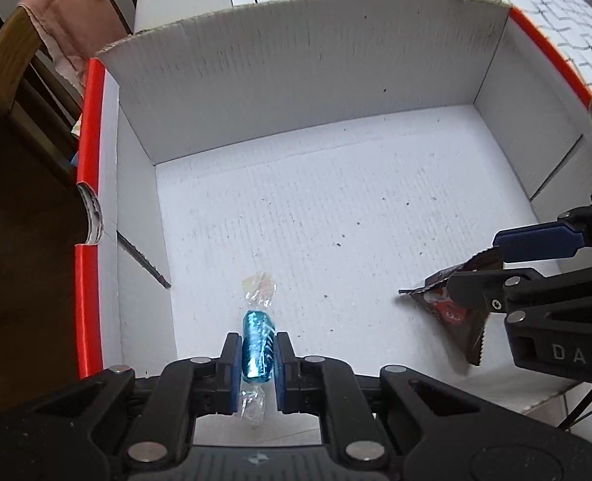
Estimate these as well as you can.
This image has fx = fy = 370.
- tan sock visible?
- nope
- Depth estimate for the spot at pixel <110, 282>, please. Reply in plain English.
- Maybe 12.8 cm.
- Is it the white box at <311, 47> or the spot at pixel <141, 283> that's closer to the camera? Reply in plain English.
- The nearer one is the spot at pixel <141, 283>.
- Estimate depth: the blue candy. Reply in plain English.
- 13.3 cm, roughly.
